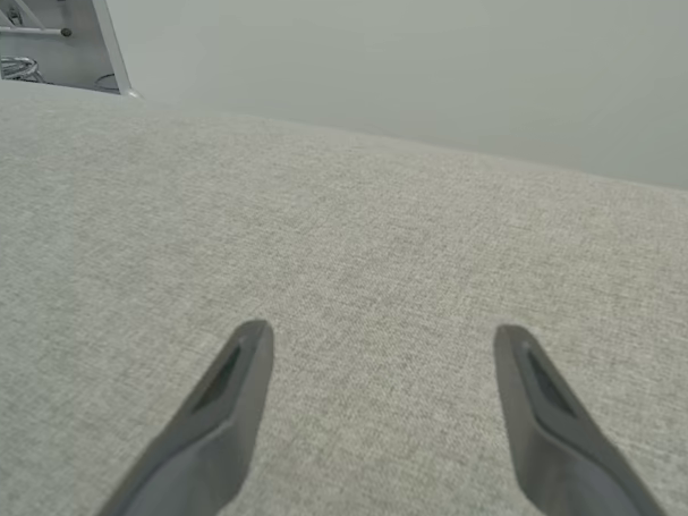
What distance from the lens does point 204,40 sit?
0.66m

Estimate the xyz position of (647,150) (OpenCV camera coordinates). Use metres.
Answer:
(0.246, -0.087, 0.443)

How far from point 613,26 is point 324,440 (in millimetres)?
412

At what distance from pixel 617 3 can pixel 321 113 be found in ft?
1.01

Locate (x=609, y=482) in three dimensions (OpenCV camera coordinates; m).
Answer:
(0.034, 0.029, 0.069)

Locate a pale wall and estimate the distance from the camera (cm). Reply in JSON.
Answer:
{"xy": [603, 17], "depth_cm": 41.6}

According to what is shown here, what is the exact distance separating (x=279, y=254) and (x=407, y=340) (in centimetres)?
6.3

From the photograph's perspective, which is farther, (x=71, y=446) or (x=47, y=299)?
(x=47, y=299)

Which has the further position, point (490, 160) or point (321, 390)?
point (490, 160)

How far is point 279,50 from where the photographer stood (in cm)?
60.3

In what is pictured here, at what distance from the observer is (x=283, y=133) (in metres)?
0.31

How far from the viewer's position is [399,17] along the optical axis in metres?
0.51

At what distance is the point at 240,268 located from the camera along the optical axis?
0.20m

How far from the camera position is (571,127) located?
1.539 ft

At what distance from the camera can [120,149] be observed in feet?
0.98

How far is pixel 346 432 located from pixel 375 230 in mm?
96

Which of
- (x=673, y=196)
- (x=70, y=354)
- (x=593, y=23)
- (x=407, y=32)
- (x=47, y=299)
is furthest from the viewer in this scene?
(x=407, y=32)

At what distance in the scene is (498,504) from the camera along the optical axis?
4.59 inches
